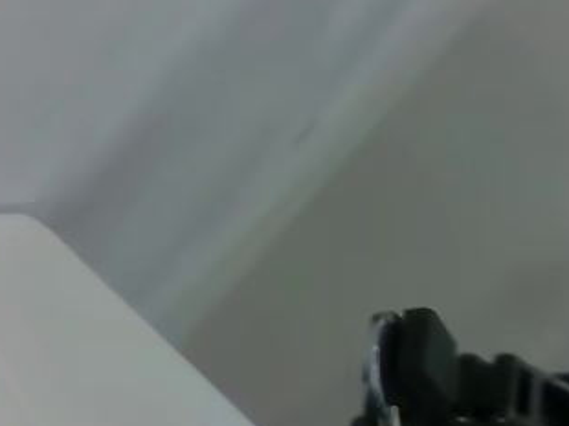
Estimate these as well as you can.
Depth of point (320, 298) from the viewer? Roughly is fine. 5 ft
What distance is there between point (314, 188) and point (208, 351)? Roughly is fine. 1 ft
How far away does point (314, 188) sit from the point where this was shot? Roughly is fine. 5 ft
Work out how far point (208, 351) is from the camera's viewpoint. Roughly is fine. 5 ft
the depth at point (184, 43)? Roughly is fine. 3 ft
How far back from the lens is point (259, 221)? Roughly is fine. 5 ft
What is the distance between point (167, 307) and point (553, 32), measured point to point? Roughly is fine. 2 ft
